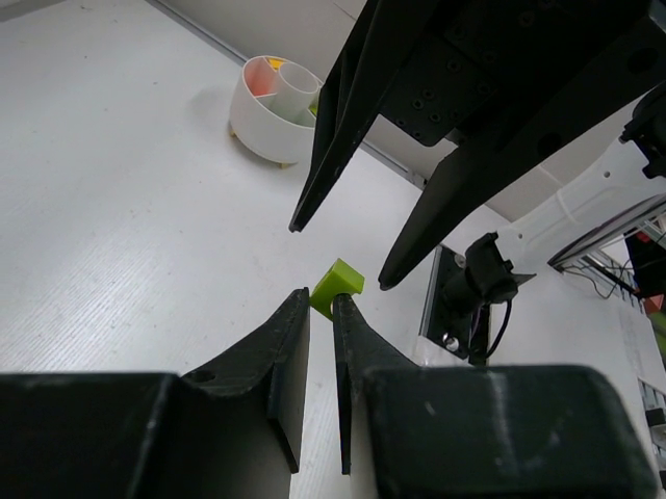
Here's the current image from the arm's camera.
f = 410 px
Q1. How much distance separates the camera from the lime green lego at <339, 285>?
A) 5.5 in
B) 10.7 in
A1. A) 5.5 in

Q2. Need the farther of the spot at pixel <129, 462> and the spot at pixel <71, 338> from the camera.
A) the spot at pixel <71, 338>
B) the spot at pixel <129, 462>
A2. A) the spot at pixel <71, 338>

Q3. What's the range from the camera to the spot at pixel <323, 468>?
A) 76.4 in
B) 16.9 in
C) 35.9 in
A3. B) 16.9 in

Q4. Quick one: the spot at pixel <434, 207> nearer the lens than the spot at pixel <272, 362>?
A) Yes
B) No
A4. B) No

